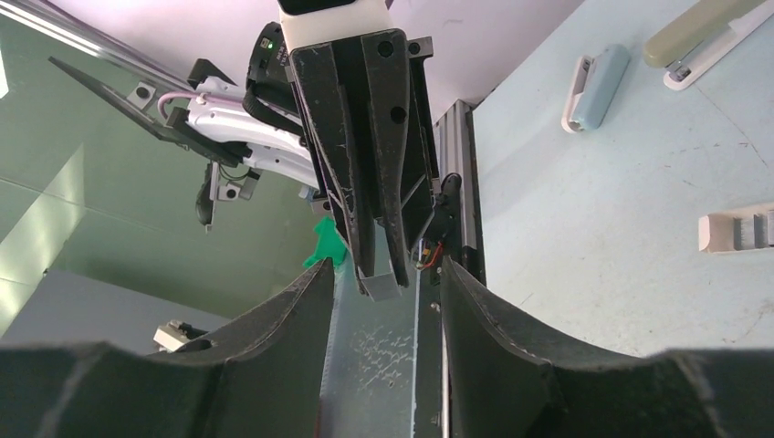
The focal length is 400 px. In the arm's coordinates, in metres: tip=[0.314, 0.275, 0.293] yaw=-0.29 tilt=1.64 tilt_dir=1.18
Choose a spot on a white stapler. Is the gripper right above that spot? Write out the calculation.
White stapler: at (700, 36)
Going straight down, the gripper lands at: (741, 413)
Offset right in the picture ≈ 0.148 m (measured in the arm's xy plane; from this camera angle, the point appears left of the landing spot)
Offset up in the picture ≈ 0.265 m
Picture right, in the arm's axes = (cos(yaw), sin(yaw)) = (cos(-0.29), sin(-0.29)) = (0.958, -0.286)
Picture up, in the arm's axes = (-sin(yaw), cos(yaw)) = (0.286, 0.958)
Move = offset right · picture right + offset up · picture up = 0.148 · (0.958, -0.286) + 0.265 · (0.286, 0.958) = (0.218, 0.212) m
New position = tip + move = (0.314, 0.275) + (0.218, 0.212) = (0.532, 0.487) m
Length of the move = √(0.218² + 0.212²) = 0.304 m
Lined up (within 0.02 m)? 0.304 ≥ 0.02, so no
